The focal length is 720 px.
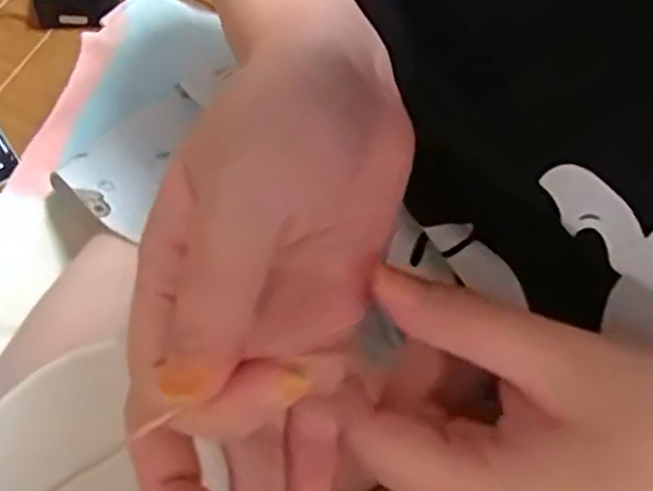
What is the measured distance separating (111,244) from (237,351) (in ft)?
0.788

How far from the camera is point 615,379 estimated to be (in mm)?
242

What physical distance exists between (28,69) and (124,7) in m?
0.102

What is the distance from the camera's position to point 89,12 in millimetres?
581

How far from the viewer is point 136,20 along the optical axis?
566mm

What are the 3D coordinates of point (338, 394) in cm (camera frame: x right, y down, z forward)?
(0.0, 4.3, 23.5)

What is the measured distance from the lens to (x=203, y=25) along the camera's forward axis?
21.33 inches

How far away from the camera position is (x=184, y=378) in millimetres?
172

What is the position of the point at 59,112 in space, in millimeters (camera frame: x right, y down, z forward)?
(-201, -98, 504)

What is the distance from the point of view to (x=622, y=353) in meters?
0.249

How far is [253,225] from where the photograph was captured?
181 mm

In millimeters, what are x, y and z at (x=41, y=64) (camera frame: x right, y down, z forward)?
(-254, -159, 588)

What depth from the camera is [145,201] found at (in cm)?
41.4

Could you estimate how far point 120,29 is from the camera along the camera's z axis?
55.5cm
